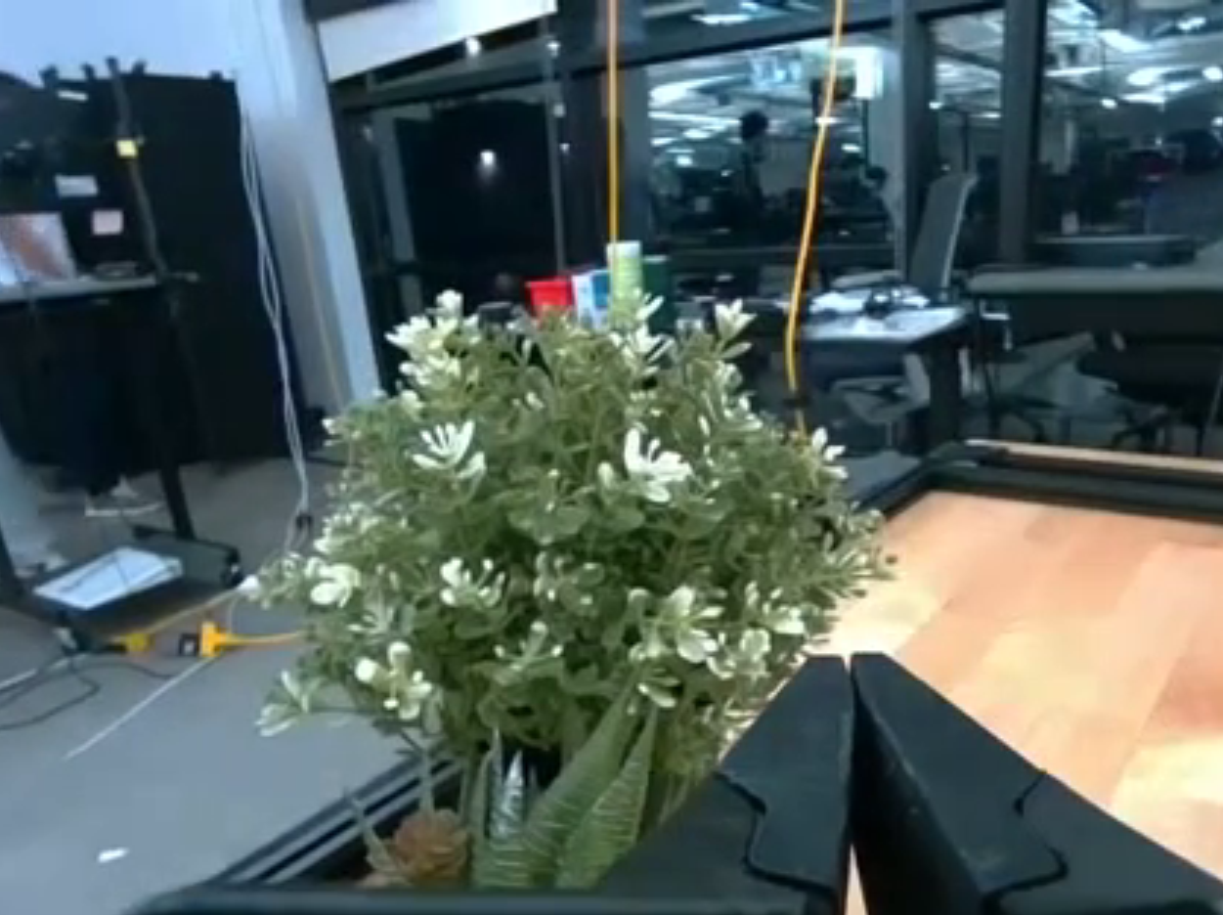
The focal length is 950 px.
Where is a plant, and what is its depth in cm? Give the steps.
Pixel: (582, 567)
Opposite edges: (399, 740), (744, 317)
Apparent span = √((744 − 399)² + (740 − 317)²) = 546 px
Actual span ≈ 15.4 cm
Depth = focal length × actual span / apparent span = 950 × 15.4 / 546 = 26.8 cm
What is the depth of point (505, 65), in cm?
404.2
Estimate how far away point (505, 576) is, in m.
0.253
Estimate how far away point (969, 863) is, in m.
0.063
